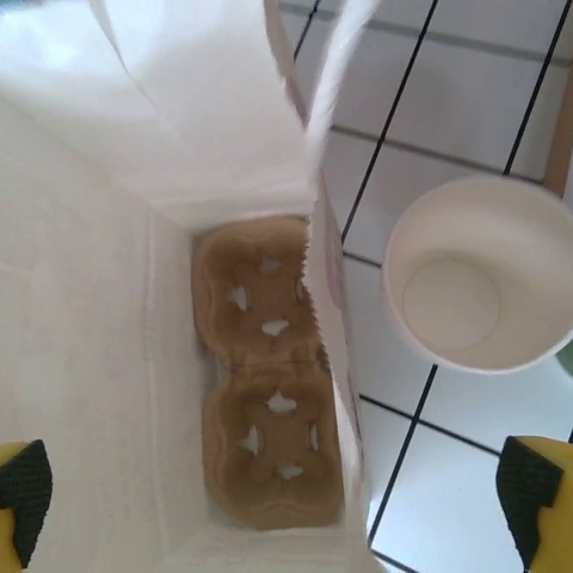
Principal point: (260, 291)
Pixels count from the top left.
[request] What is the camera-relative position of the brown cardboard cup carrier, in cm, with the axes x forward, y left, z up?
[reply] (36.0, -0.5, -7.9)
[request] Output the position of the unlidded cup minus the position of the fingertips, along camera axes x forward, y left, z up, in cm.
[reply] (21.0, -14.1, 4.5)
